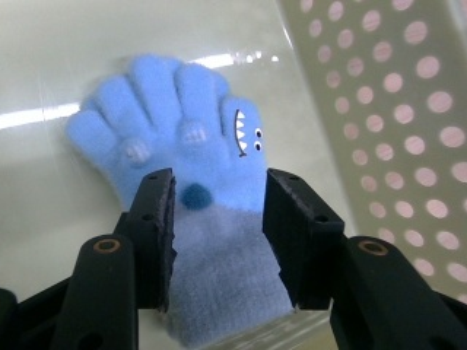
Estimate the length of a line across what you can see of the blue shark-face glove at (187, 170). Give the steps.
Physical span ≈ 13.2 cm
Endpoints: (132, 63), (265, 321)
Span in pixels = √((265 - 132)² + (321 - 63)²) = 290 px
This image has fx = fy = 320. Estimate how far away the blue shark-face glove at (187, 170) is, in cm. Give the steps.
Distance from the camera = focal length × physical span / span in pixels = 320 × 13.2 / 290 = 14.6 cm
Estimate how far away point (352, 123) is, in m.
0.170
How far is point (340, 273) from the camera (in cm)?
7.1
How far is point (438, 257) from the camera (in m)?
0.147
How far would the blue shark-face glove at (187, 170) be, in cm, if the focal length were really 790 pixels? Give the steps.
Distance from the camera = focal length × physical span / span in pixels = 790 × 13.2 / 290 = 36.0 cm
